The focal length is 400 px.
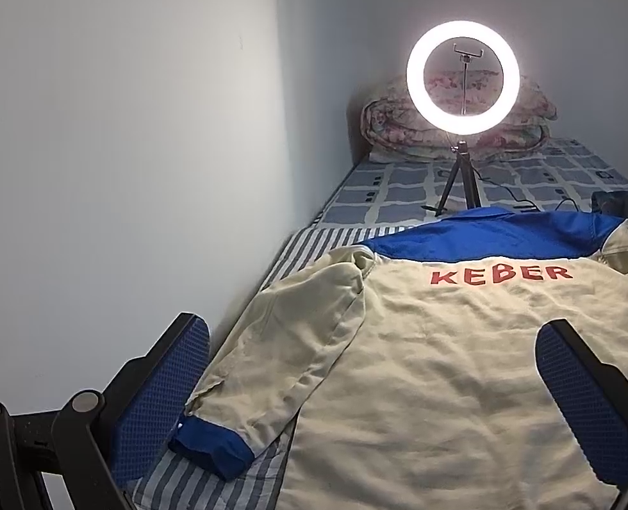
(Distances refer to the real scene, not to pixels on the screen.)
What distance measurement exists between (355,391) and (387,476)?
13.4 centimetres

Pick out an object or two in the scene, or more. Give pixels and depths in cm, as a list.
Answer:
- jacket (432, 380): 48.2 cm
- bed (214, 495): 36.9 cm

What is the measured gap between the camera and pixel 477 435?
0.389 metres

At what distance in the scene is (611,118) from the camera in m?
1.462

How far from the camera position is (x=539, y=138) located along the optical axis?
1.332m

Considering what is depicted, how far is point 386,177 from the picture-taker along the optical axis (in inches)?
52.94

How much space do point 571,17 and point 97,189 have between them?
1.978 m

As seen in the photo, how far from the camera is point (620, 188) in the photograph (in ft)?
3.223

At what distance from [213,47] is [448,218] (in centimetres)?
62.3

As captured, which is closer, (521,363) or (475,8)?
(521,363)

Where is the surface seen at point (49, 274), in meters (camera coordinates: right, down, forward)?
(-0.268, 0.028, 0.334)

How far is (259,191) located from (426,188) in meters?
0.620

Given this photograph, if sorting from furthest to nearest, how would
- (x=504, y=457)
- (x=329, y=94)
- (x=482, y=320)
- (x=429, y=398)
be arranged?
(x=329, y=94) > (x=482, y=320) > (x=429, y=398) > (x=504, y=457)

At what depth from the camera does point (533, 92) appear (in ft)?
3.936

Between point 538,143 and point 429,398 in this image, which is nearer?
point 429,398

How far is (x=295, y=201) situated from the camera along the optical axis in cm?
98.4

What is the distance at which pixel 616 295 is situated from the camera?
0.524m

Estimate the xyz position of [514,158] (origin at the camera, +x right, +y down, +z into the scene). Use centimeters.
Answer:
(77.8, -36.8, 137.0)
